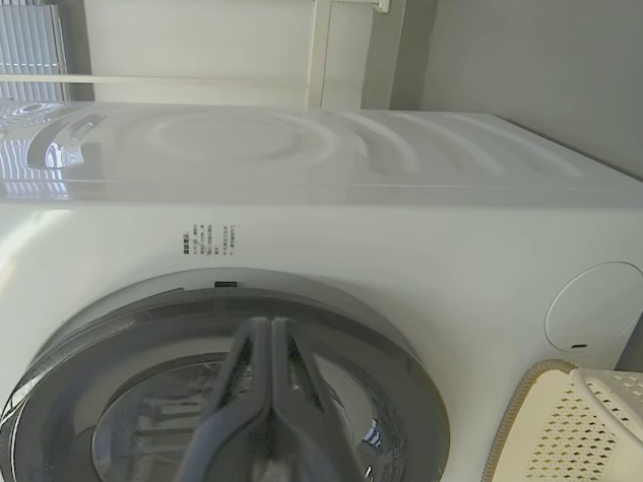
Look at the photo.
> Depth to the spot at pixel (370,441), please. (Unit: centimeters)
Its depth is about 51.2 cm.
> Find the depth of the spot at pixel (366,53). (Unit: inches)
Estimated at 43.3 in.
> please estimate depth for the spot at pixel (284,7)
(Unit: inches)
The depth is 40.8 in.
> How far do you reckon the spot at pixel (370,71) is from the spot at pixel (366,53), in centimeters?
Somewhere around 5.3 cm.
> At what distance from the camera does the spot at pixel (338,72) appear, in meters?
The camera is 1.107 m from the spot at pixel (338,72).
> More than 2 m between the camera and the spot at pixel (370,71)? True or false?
false
